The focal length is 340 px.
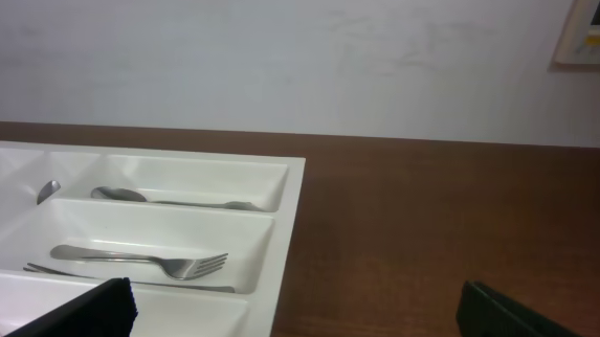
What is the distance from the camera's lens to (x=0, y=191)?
1.255 ft

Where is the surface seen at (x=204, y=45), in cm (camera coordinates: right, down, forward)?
(-16.1, -20.8, 57.0)

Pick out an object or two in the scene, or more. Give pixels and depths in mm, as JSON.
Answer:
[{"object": "framed panel", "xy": [597, 26], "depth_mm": 501}]

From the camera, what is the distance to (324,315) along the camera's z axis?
0.939ft

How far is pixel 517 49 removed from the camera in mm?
536

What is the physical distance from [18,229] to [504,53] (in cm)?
67.7

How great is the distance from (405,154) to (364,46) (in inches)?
7.39

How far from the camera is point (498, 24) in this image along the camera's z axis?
0.522 m

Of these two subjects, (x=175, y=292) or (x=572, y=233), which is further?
(x=572, y=233)

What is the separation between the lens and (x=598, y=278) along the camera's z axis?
332 millimetres

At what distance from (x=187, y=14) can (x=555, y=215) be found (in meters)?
0.600

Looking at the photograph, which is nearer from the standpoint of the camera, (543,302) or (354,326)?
(354,326)

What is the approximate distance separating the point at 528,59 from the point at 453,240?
35.6 centimetres

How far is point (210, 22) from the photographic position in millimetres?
552

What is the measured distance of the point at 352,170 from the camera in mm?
515

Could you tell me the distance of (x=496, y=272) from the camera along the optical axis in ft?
1.100

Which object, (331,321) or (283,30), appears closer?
(331,321)

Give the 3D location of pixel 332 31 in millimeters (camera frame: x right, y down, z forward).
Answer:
(52, -218, 545)
